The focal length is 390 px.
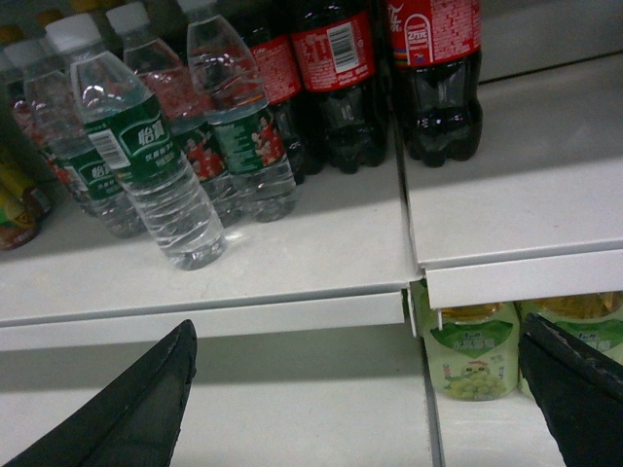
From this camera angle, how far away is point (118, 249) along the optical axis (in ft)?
1.517

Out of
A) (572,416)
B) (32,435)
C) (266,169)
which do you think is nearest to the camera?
(572,416)

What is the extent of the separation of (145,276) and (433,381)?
342mm

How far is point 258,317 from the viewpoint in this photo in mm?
333

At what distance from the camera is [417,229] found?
1.068ft

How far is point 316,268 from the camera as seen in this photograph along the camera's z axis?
0.341 meters

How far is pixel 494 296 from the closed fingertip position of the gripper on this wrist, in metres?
0.211

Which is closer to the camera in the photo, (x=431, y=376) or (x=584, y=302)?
(x=584, y=302)

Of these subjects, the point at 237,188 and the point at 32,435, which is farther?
the point at 32,435

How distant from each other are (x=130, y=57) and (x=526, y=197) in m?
0.362

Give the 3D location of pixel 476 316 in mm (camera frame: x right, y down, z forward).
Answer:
(150, 70, 372)

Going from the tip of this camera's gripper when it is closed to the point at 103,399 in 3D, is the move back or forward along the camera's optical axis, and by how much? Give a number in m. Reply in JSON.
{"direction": "back", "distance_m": 0.030}

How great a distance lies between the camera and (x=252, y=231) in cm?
41.3

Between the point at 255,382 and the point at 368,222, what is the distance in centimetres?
33.1

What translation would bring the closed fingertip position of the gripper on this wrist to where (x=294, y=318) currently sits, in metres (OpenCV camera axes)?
(-0.030, 0.041, 0.226)

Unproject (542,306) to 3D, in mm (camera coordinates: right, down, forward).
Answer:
(208, 59, 361)

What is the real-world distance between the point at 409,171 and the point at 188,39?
0.804 feet

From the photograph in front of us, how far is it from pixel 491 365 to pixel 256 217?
0.960 feet

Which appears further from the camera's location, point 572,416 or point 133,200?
point 133,200

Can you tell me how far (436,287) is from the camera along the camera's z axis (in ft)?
0.928

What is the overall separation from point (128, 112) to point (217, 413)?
0.425 meters

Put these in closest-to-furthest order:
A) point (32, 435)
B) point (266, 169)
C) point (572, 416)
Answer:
point (572, 416) < point (266, 169) < point (32, 435)

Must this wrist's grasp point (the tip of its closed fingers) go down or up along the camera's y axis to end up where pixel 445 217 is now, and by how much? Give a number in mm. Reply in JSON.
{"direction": "up", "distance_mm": 45}

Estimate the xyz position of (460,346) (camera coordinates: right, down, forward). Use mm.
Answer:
(144, 106, 396)

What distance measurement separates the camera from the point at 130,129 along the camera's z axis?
296 millimetres

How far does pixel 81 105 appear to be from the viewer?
0.953ft

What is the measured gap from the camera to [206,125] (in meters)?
0.374
